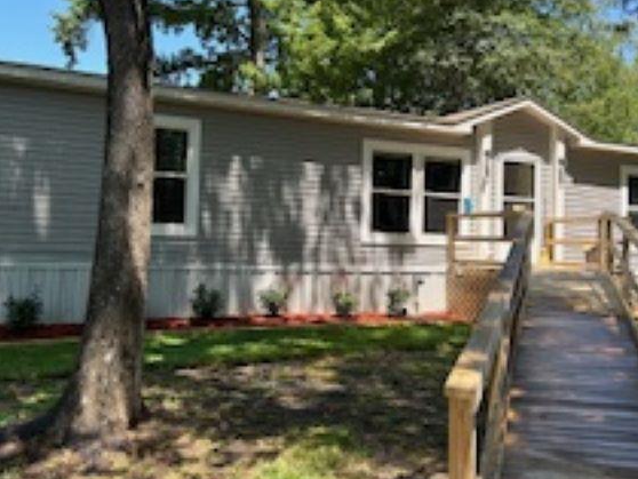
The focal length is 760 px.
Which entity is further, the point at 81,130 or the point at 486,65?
the point at 486,65

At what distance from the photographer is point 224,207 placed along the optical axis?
11.3 meters

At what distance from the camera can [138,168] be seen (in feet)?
17.0

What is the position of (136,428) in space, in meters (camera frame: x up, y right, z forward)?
(-1.27, -1.23, 5.23)

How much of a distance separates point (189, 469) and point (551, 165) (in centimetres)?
1133

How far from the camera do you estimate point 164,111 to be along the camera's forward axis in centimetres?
1064

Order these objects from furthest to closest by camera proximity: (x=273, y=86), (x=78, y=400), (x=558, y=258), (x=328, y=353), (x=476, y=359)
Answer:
1. (x=273, y=86)
2. (x=558, y=258)
3. (x=328, y=353)
4. (x=78, y=400)
5. (x=476, y=359)

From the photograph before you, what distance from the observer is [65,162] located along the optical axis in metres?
10.1

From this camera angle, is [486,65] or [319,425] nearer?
[319,425]

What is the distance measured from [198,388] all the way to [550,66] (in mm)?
17069

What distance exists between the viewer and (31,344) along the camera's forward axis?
9127 millimetres

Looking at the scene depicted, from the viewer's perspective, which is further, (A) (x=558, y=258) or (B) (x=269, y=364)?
(A) (x=558, y=258)

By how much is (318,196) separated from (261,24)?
1023 centimetres

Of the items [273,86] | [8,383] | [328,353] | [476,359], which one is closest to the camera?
[476,359]

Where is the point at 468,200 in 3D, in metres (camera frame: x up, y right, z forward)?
(0.69, 2.62, 13.34)

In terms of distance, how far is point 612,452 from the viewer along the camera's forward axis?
4157mm

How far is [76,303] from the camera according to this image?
10315mm

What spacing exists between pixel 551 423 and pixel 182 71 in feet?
62.4

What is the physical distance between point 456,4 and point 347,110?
376 inches

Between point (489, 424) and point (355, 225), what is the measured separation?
8953mm

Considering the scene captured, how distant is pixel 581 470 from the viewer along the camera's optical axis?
3915 millimetres

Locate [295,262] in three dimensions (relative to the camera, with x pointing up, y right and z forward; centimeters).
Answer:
(-35, -36, 1199)

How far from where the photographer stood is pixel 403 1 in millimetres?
18937
